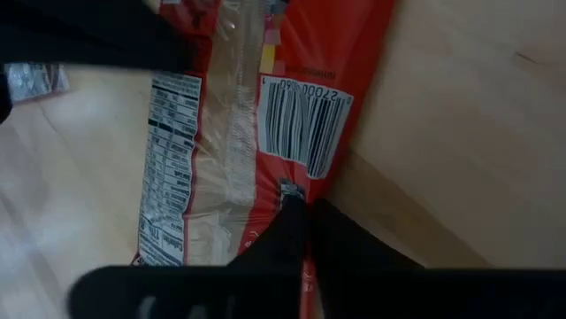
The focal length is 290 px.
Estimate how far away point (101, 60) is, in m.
0.095
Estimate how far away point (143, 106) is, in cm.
12.7
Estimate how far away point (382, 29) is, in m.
0.077
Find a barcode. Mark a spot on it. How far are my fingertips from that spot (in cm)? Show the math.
Where the fingertips would meet: pixel (311, 212), depth: about 11.0 cm
Barcode: pixel (303, 109), depth: about 9.0 cm
Ahead = object depth - fingertip depth = 9.0 - 11.0 = -2.0 cm
Right of the fingertips: about -0.4 cm
Down from the fingertips: about -3.6 cm
Distance = sqrt(ahead^2 + right^2 + down^2) = sqrt((-2.0)^2 + (-0.4)^2 + (-3.6)^2) = 4.1 cm
